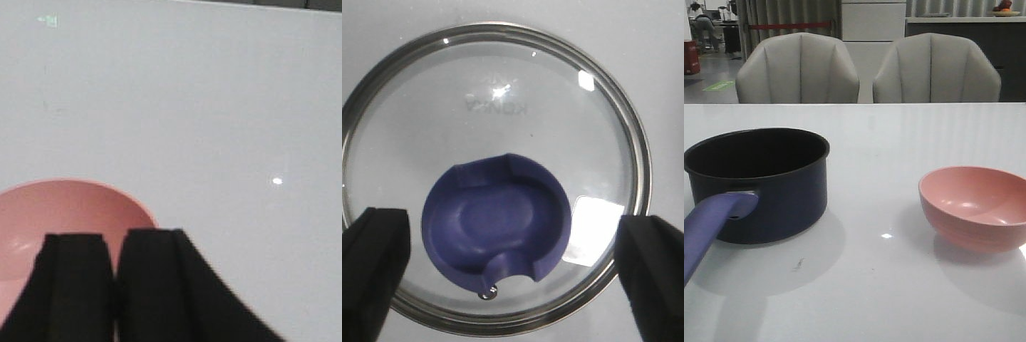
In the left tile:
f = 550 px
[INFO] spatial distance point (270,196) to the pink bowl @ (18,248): 21.7 centimetres
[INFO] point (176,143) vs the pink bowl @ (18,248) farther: point (176,143)
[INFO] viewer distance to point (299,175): 50.6 centimetres
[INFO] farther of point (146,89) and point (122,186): point (146,89)
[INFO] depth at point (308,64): 68.9 centimetres
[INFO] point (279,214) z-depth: 46.1 centimetres
